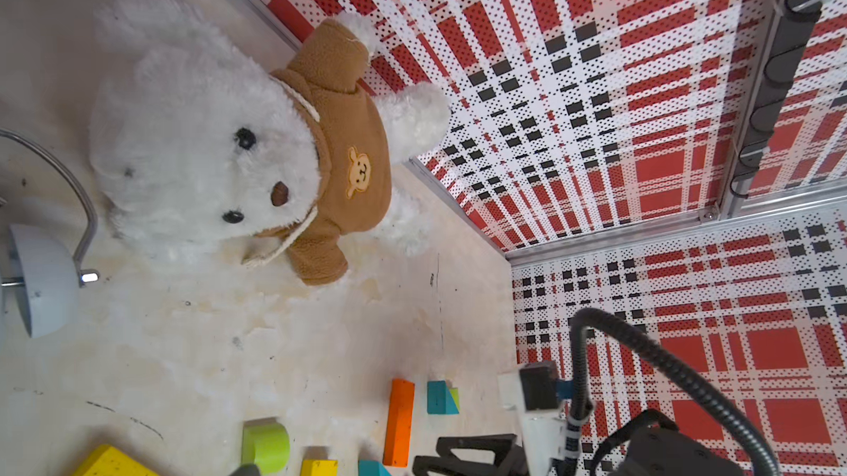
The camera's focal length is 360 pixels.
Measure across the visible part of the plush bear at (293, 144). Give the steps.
Real size ≈ 25.2 cm
Edge pixels: (91, 123), (408, 157)
Size in pixels = √((408 - 91)² + (157 - 123)²) = 319 px
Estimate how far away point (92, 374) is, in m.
0.201
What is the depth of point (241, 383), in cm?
27.3
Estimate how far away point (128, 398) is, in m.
0.213
